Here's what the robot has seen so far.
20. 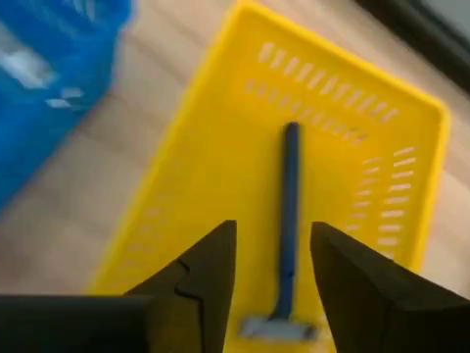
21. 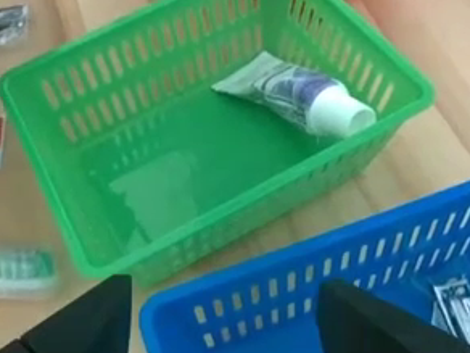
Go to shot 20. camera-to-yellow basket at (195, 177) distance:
166 mm
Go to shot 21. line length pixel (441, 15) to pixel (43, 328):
299 mm
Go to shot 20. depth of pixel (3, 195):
141 mm
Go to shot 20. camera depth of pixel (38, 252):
157 mm
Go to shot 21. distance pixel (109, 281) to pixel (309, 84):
155 mm
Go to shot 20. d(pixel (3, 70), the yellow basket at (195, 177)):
112 mm
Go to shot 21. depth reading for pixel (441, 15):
310 mm
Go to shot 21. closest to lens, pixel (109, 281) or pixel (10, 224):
pixel (109, 281)
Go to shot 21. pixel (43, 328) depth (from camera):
74 mm
